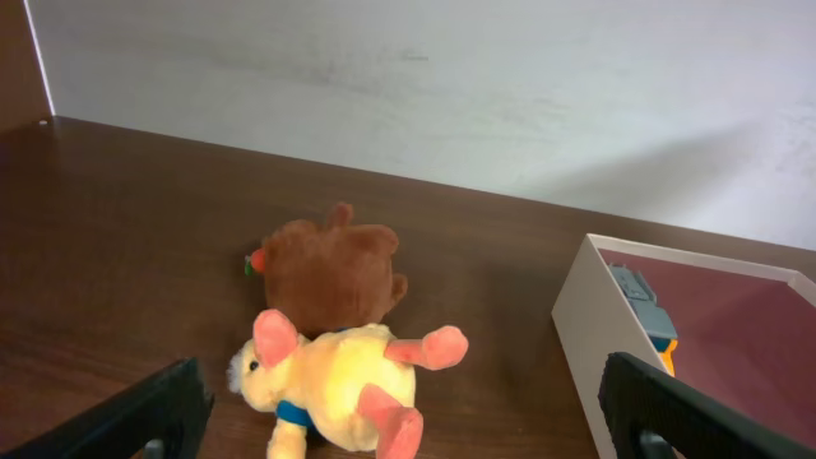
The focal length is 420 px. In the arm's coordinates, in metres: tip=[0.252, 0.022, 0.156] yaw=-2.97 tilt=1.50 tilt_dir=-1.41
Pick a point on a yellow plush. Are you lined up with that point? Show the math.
Yellow plush: pixel (335, 381)
Going straight down, the gripper lands: below the picture
Error right in the picture ≈ -0.021 m
Error up in the picture ≈ 0.084 m
Picture right, in the arm's axes = (cos(yaw), sin(yaw)) = (cos(-2.97), sin(-2.97)) = (-0.985, -0.171)
Picture up, in the arm's axes = (-sin(yaw), cos(yaw)) = (0.171, -0.985)
Move = error right × picture right + error up × picture up = -0.021 × (-0.985, -0.171) + 0.084 × (0.171, -0.985) = (0.035, -0.079) m
Goal = tip + move = (0.252, 0.022) + (0.035, -0.079) = (0.287, -0.057) m
Length of the move = √(0.035² + (-0.079)²) = 0.086 m
Lined up (within 0.02 m)? 0.086 ≥ 0.02, so no
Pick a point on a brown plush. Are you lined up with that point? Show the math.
Brown plush: pixel (333, 284)
Going straight down, the gripper lands: below the picture
Error right in the picture ≈ -0.035 m
Error up in the picture ≈ 0.164 m
Picture right, in the arm's axes = (cos(yaw), sin(yaw)) = (cos(-2.97), sin(-2.97)) = (-0.985, -0.171)
Picture up, in the arm's axes = (-sin(yaw), cos(yaw)) = (0.171, -0.985)
Move = error right × picture right + error up × picture up = -0.035 × (-0.985, -0.171) + 0.164 × (0.171, -0.985) = (0.063, -0.156) m
Goal = tip + move = (0.252, 0.022) + (0.063, -0.156) = (0.315, -0.134) m
Length of the move = √(0.063² + (-0.156)²) = 0.168 m
Lined up (within 0.02 m)? 0.168 ≥ 0.02, so no
